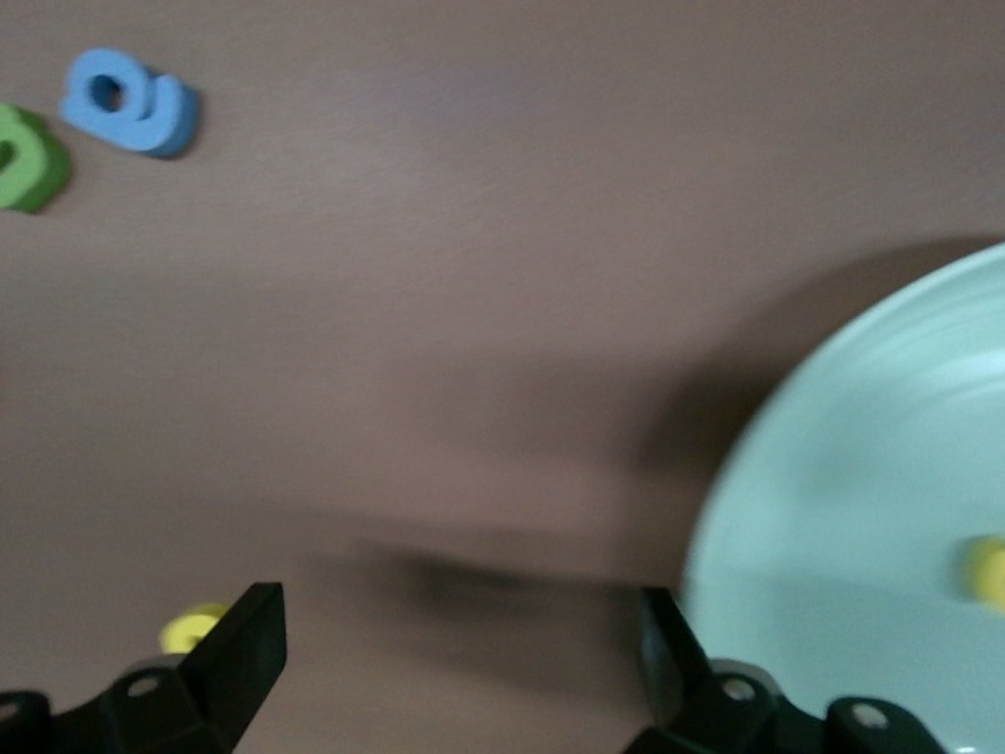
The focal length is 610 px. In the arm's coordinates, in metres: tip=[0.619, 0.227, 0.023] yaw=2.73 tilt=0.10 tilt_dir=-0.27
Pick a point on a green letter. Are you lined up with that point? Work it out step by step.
Green letter: at (29, 159)
Going straight down, the gripper lands at: (479, 559)
Offset right in the image: about -0.129 m
Offset up in the image: about 0.124 m
Image right, in the arm's axes = (cos(yaw), sin(yaw)) = (cos(2.73), sin(2.73)) = (-0.916, 0.400)
Image up, in the arm's axes = (-sin(yaw), cos(yaw)) = (-0.400, -0.916)
Move = offset right * image right + offset up * image up = -0.129 * (-0.916, 0.400) + 0.124 * (-0.400, -0.916) = (0.069, -0.165) m
Target = tip + move = (0.619, 0.227) + (0.069, -0.165) = (0.688, 0.062) m
Length of the move = sqrt(0.069^2 + (-0.165)^2) = 0.179 m
Lined up (within 0.02 m)? 0.179 >= 0.02, so no
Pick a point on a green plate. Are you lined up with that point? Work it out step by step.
Green plate: at (848, 517)
Going straight down, the gripper lands at: (479, 559)
Offset right in the image: about 0.107 m
Offset up in the image: about 0.018 m
Image right, in the arm's axes = (cos(yaw), sin(yaw)) = (cos(2.73), sin(2.73)) = (-0.916, 0.400)
Image up, in the arm's axes = (-sin(yaw), cos(yaw)) = (-0.400, -0.916)
Move = offset right * image right + offset up * image up = 0.107 * (-0.916, 0.400) + 0.018 * (-0.400, -0.916) = (-0.105, 0.026) m
Target = tip + move = (0.619, 0.227) + (-0.105, 0.026) = (0.514, 0.253) m
Length of the move = sqrt((-0.105)^2 + 0.026^2) = 0.108 m
Lined up (within 0.02 m)? 0.108 >= 0.02, so no
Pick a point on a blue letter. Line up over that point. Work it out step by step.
Blue letter: at (129, 106)
Going straight down, the gripper lands at: (479, 559)
Offset right in the image: about -0.095 m
Offset up in the image: about 0.136 m
Image right, in the arm's axes = (cos(yaw), sin(yaw)) = (cos(2.73), sin(2.73)) = (-0.916, 0.400)
Image up, in the arm's axes = (-sin(yaw), cos(yaw)) = (-0.400, -0.916)
Move = offset right * image right + offset up * image up = -0.095 * (-0.916, 0.400) + 0.136 * (-0.400, -0.916) = (0.033, -0.163) m
Target = tip + move = (0.619, 0.227) + (0.033, -0.163) = (0.652, 0.064) m
Length of the move = sqrt(0.033^2 + (-0.163)^2) = 0.166 m
Already lined up (within 0.02 m)? 0.166 >= 0.02, so no
